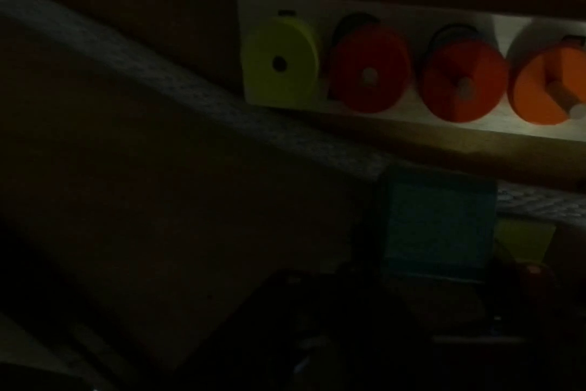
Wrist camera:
Is the dark teal block at x=436, y=204 less than 8 centimeters in width?
a. Yes
b. No
a
With respect to the dark teal block at x=436, y=204, does the peg board at x=523, y=34 appear down or up in the frame?
a. up
b. down
a
Which lateral direction should the peg board at x=523, y=34 be displaced in so that it is horizontally centred in the frame, the camera remaining stationary?
a. left
b. right
a
Tell me: right or left, which way does the dark teal block at x=436, y=204 have to move to be centred across the width of the photo?
a. left
b. right
a
